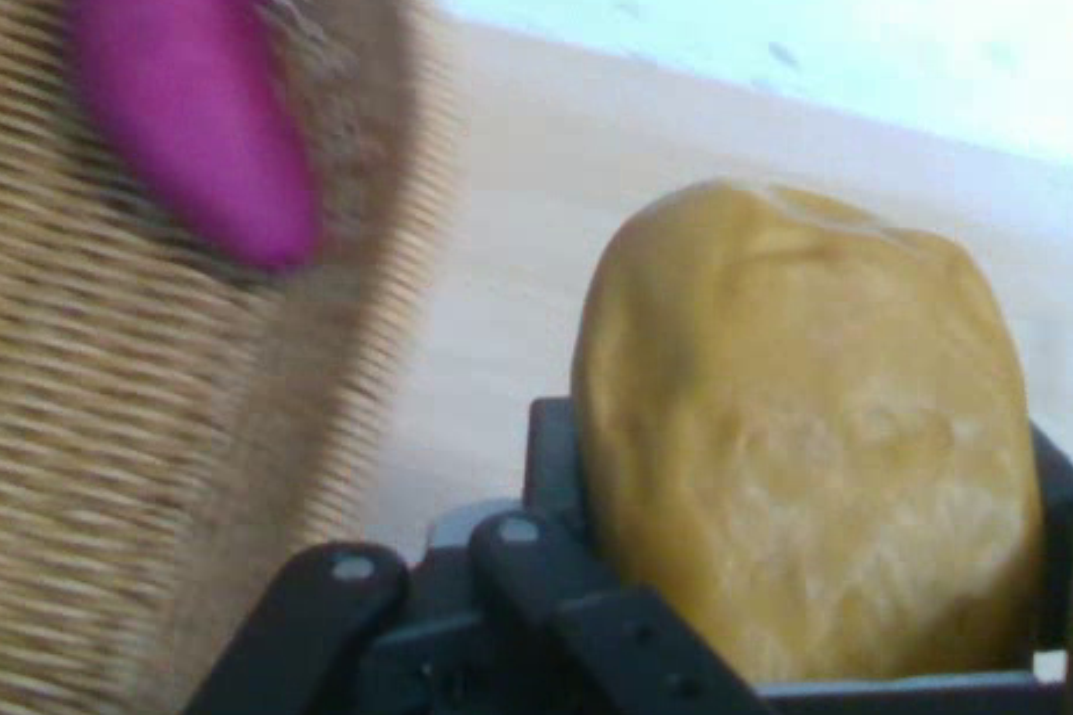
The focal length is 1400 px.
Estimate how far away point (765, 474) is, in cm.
13.9
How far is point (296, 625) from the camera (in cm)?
12.3
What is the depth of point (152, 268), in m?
0.348
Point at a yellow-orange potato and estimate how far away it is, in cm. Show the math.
Position in the image: (800, 425)
Endpoints: (578, 438), (1026, 422)
Apparent size = √((1026 − 578)² + (438 − 422)²) = 448 px
Physical size ≈ 4.7 cm
Depth = focal length × physical size / apparent size = 1400 × 4.7 / 448 = 14.7 cm
